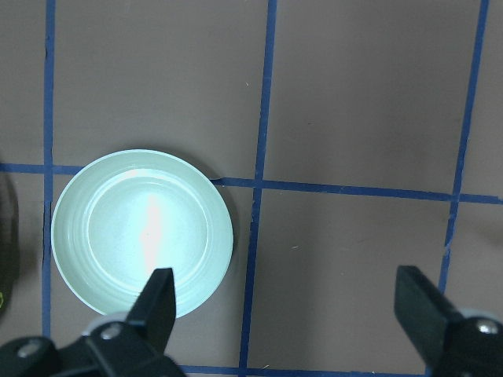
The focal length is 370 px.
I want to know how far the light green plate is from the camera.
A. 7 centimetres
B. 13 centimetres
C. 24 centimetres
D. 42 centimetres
D
